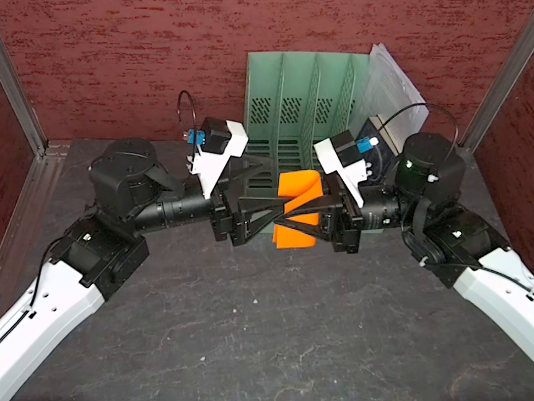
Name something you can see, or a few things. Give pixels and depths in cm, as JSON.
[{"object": "white paper sheets", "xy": [392, 98], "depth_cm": 98.5}]
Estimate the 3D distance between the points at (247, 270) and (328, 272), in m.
0.179
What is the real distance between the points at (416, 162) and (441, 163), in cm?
2.6
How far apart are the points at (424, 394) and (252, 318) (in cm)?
34.8
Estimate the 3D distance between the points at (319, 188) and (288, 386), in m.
0.468
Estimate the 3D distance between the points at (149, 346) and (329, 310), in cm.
37.4
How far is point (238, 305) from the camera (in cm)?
93.8
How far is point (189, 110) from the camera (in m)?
1.188
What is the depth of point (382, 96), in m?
1.018
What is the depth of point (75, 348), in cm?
87.9
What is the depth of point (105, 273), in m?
0.479
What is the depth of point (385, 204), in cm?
56.1
